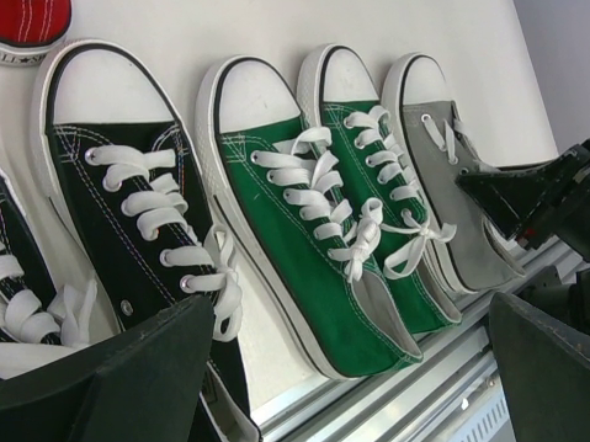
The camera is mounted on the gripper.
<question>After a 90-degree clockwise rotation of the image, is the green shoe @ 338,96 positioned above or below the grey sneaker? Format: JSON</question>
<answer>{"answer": "above"}</answer>
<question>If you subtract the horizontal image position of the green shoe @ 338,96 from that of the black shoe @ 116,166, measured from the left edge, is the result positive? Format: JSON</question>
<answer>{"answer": "no"}</answer>
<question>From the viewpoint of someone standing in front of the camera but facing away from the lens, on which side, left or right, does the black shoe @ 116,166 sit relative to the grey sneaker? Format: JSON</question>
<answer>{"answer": "left"}</answer>
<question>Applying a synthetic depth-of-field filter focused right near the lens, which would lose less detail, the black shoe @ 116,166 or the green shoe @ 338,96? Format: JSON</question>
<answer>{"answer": "the black shoe"}</answer>
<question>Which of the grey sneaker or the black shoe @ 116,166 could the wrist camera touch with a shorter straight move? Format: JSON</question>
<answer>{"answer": "the black shoe"}</answer>
